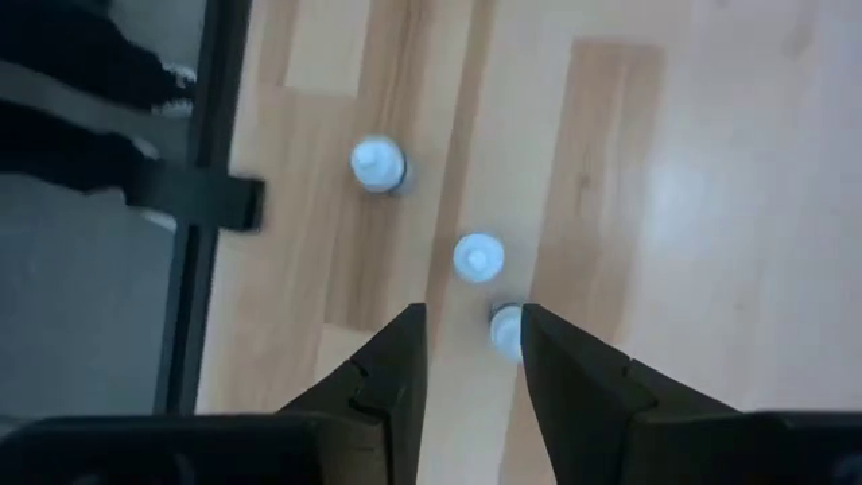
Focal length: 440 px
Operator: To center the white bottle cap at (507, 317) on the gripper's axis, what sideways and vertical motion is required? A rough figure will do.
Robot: 2 centimetres to the right / 2 centimetres down.
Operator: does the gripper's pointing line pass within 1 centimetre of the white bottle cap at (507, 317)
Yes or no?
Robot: No.
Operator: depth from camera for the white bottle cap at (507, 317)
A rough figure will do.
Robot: 15 centimetres.
